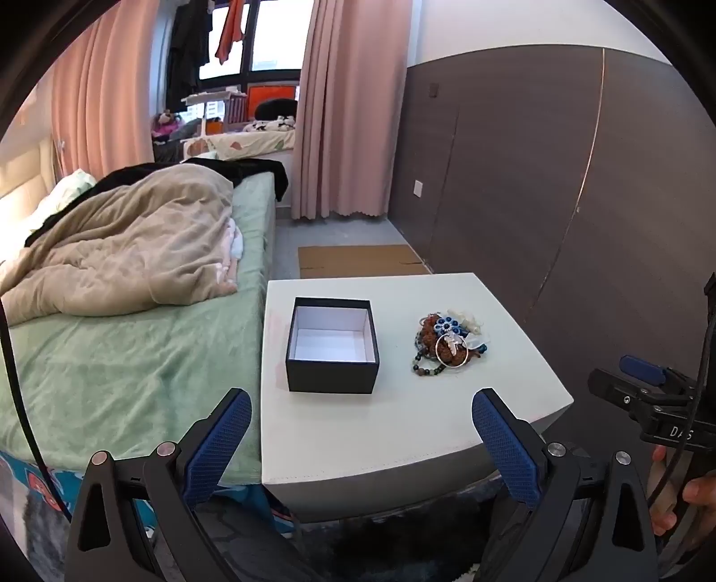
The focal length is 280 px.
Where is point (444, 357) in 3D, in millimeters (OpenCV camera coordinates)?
(117, 63, 369)

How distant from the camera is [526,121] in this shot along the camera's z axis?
63.8 cm

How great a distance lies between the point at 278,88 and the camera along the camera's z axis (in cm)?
175.2

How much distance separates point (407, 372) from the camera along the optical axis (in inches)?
14.36

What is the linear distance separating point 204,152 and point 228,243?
1.382m

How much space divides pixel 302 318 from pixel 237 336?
0.107m

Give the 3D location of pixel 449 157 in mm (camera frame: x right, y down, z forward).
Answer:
(430, -745, 1139)

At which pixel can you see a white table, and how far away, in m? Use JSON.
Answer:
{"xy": [394, 425], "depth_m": 0.298}

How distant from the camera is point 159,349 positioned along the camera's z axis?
13.22 inches

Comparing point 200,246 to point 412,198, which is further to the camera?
point 412,198

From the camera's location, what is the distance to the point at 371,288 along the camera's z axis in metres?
0.510

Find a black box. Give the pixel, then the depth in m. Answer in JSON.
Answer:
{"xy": [332, 345], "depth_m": 0.387}

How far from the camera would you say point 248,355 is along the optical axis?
0.366 meters

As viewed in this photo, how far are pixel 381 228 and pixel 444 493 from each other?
5.491 feet

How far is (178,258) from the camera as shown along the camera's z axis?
425 millimetres

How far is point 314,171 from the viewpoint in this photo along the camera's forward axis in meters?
1.558

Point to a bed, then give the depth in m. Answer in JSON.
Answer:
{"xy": [134, 319], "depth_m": 0.368}

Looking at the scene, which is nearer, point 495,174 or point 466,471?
point 466,471

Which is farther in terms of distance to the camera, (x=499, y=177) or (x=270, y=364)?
(x=499, y=177)

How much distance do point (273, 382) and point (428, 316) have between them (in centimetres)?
27.1
